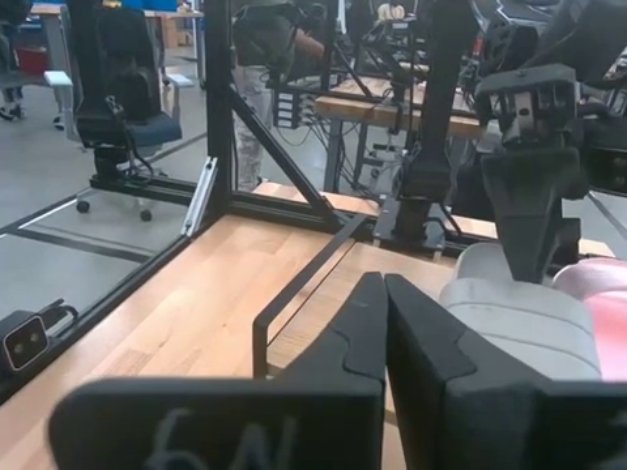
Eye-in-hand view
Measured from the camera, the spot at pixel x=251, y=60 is 1.9 metres away.
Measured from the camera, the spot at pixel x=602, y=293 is 0.3 metres away.
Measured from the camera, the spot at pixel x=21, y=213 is 2.6 metres away.
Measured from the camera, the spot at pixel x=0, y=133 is 3.8 metres away.
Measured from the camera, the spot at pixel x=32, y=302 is 1.9 metres away.
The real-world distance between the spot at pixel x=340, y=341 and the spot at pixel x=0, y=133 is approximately 4.6 metres.
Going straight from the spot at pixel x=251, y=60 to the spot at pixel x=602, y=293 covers 1.9 metres.
